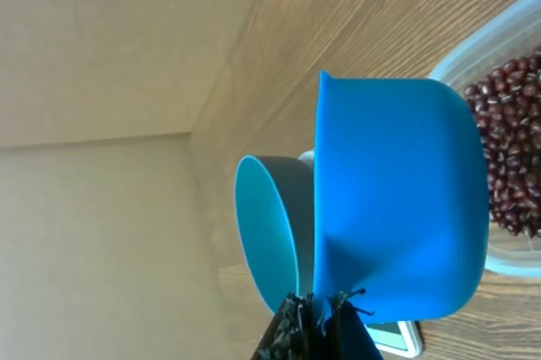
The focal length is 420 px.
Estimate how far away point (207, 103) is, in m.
0.956
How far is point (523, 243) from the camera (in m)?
0.225
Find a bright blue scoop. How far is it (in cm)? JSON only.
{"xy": [399, 160], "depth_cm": 10.9}
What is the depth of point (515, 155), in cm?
21.9
